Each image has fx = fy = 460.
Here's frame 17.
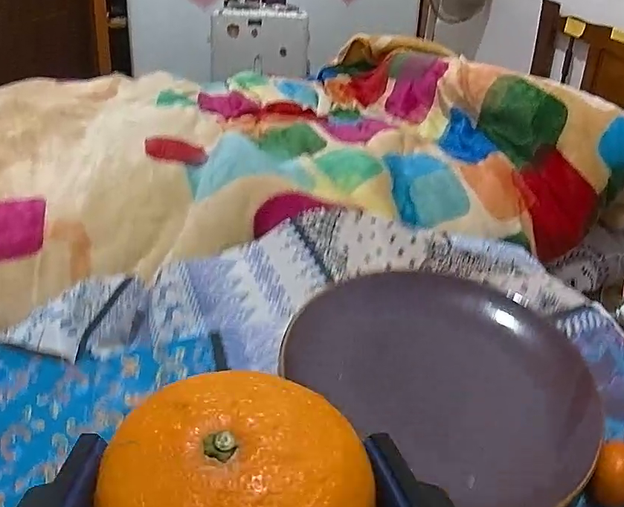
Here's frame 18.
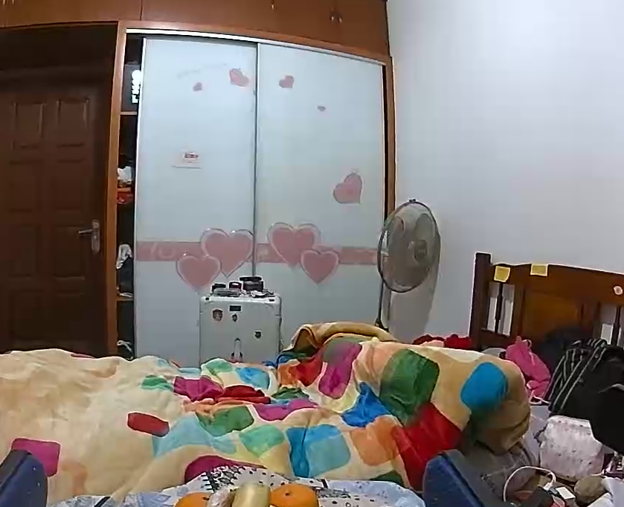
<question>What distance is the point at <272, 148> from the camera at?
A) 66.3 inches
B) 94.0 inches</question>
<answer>B</answer>
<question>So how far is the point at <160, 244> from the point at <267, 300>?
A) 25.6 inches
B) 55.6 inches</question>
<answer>A</answer>
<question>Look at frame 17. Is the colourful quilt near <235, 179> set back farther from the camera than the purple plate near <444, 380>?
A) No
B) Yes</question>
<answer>B</answer>
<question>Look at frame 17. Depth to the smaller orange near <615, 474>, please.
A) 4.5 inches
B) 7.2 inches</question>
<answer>B</answer>
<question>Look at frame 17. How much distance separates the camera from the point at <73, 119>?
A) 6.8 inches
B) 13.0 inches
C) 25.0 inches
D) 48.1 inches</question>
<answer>C</answer>
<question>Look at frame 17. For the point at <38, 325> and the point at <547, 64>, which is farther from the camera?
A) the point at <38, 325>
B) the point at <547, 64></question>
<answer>B</answer>
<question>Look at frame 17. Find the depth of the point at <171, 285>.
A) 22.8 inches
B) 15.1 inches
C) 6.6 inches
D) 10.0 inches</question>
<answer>B</answer>
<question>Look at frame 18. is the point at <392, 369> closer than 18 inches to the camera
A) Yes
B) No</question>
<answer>B</answer>
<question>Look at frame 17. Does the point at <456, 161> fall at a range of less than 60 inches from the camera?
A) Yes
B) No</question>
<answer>A</answer>
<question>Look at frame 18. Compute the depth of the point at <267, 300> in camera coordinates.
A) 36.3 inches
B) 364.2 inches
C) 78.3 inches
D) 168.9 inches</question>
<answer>C</answer>
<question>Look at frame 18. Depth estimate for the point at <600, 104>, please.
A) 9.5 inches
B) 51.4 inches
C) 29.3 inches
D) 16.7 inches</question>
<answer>B</answer>
